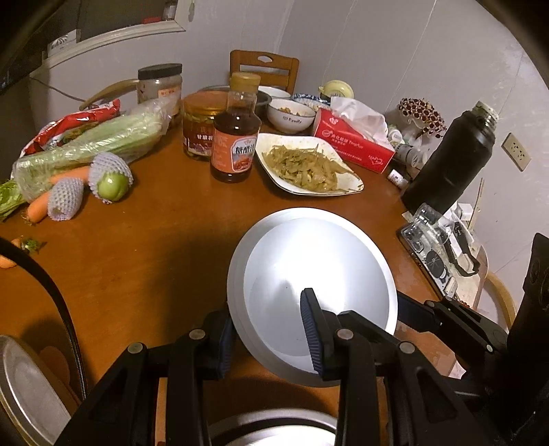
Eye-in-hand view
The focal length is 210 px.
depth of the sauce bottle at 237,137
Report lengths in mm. Approx. 230mm.
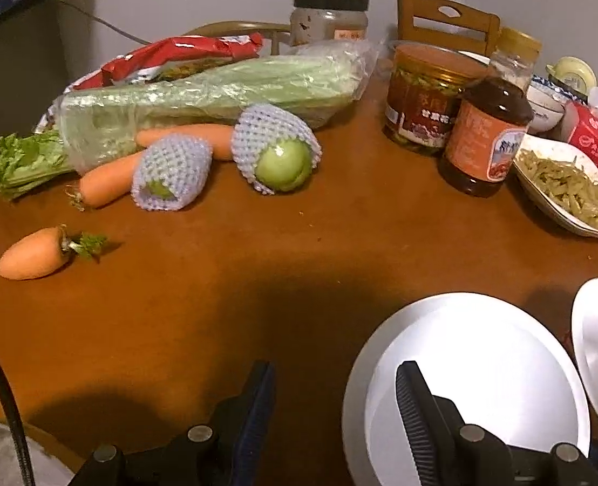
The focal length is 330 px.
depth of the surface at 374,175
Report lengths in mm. Approx. 273mm.
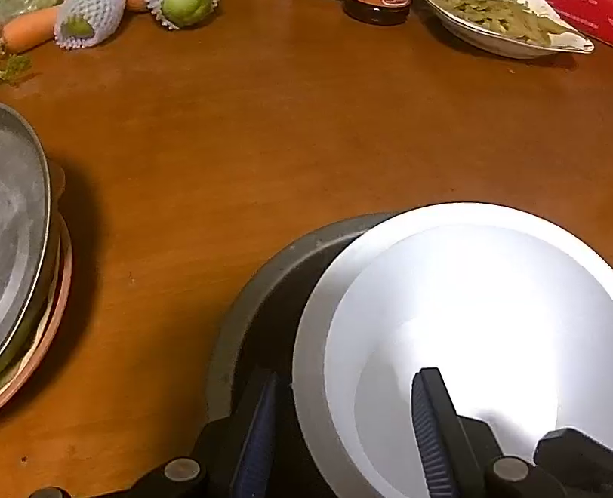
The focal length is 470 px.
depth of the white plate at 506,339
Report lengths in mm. Approx. 143mm.
